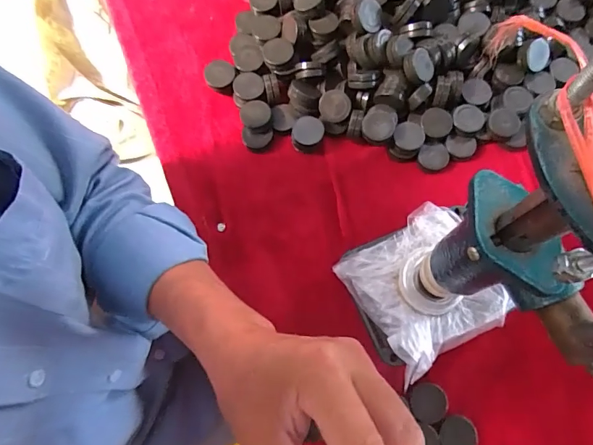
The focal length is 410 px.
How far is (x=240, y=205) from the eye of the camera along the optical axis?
16.75 inches

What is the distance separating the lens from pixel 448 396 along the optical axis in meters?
0.368

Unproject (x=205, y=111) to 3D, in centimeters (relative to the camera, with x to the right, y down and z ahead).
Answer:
(-10.1, -12.4, 46.9)

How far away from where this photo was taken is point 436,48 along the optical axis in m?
0.417

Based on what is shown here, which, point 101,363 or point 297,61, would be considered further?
point 297,61

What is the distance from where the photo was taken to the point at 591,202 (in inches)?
5.44

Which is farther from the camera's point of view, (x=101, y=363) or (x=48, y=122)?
(x=101, y=363)

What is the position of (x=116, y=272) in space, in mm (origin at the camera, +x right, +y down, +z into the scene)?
(-133, 38, 320)

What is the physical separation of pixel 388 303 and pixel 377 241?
0.195 ft

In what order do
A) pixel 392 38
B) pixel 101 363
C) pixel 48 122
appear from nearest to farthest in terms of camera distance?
pixel 48 122
pixel 101 363
pixel 392 38

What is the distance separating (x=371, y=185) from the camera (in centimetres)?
44.3

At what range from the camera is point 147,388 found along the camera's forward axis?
435 mm

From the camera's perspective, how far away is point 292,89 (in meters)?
0.432

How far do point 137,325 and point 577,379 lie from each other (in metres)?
0.411

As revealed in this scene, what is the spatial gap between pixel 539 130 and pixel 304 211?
0.290 meters

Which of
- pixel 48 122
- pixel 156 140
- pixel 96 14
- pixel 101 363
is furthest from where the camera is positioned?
pixel 96 14

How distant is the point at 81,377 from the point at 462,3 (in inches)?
20.62

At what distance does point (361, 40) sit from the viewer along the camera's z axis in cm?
42.9

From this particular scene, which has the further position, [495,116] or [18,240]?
[495,116]

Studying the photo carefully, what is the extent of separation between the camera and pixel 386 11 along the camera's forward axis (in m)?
0.441

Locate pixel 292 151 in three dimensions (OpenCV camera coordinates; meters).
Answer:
(-0.004, -0.077, 0.446)

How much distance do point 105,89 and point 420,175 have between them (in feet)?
3.072

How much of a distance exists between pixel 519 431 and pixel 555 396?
0.158ft
